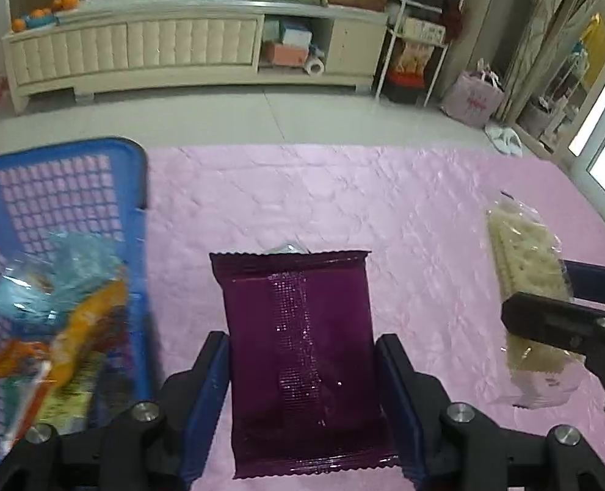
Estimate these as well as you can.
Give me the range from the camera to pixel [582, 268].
15.0 cm
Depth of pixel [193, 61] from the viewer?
140.4 cm
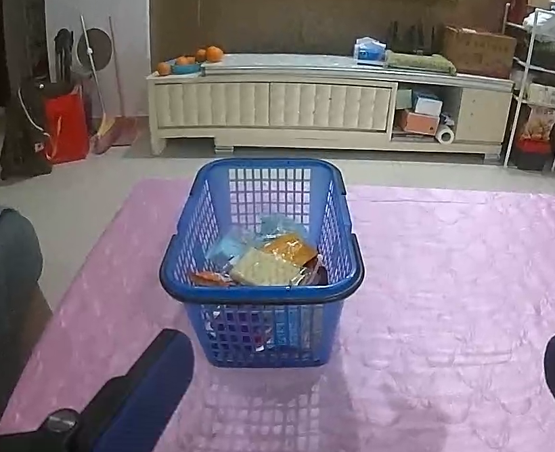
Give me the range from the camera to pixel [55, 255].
132.7 cm
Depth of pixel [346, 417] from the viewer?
36.3 cm
